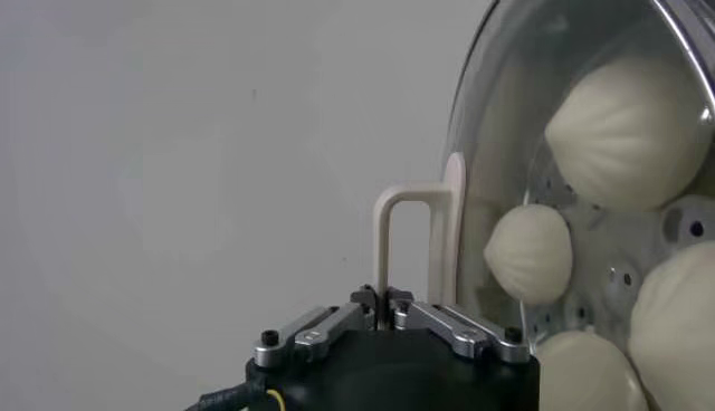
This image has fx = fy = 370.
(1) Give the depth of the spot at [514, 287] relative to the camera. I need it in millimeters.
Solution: 275
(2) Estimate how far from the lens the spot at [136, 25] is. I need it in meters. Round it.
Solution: 0.50
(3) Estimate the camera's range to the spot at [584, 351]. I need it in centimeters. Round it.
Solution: 21
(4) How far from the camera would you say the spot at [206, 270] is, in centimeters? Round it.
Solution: 54
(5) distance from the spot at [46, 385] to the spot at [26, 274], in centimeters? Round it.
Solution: 18
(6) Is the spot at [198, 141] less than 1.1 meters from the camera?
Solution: yes
